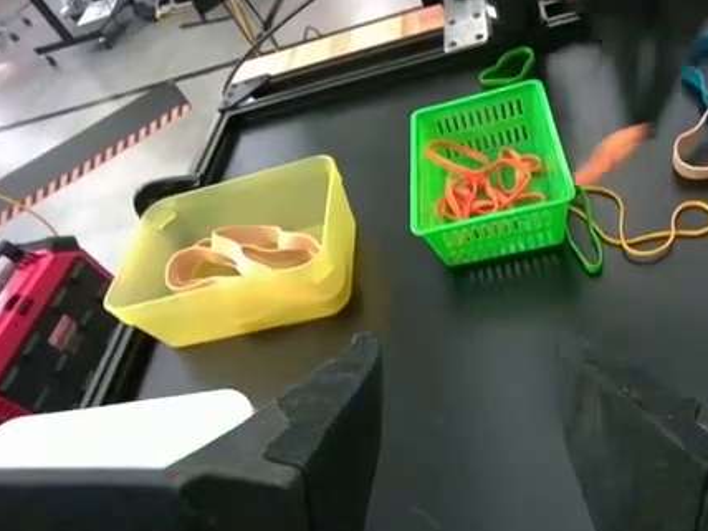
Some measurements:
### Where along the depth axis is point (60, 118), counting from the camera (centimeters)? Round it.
355 cm

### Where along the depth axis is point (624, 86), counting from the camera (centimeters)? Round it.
24 cm

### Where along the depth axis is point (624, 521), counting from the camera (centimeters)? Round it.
7 cm

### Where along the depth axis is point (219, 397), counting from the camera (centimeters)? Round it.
31 cm

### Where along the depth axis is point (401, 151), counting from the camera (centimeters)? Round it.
53 cm

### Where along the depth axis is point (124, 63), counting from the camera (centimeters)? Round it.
379 cm

